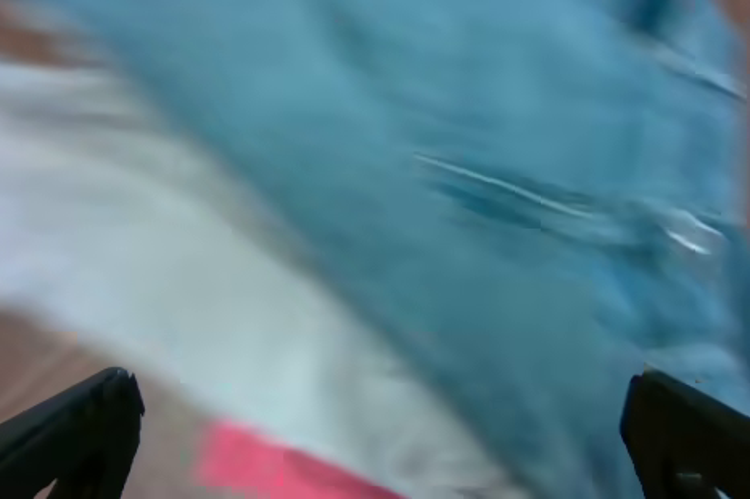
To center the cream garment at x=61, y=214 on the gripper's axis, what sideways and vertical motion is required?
Left by 7.4in / down by 2.3in.
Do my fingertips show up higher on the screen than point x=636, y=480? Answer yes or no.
Yes.
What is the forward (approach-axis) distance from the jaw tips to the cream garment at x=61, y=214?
Around 7.9in.
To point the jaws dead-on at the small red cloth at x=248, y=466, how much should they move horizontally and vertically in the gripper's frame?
Left by 2.8in / down by 6.5in.
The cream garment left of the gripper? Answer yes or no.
Yes.
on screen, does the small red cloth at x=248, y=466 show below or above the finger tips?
Below.
